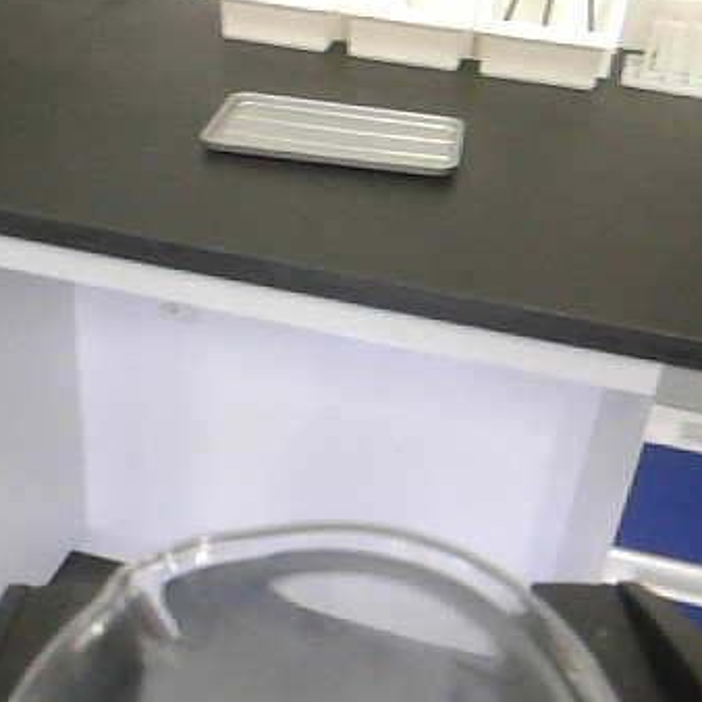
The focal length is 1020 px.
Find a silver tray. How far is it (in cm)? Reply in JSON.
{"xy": [279, 127], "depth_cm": 98.7}
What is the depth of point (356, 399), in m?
1.274
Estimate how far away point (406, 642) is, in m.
0.112
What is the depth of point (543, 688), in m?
0.101
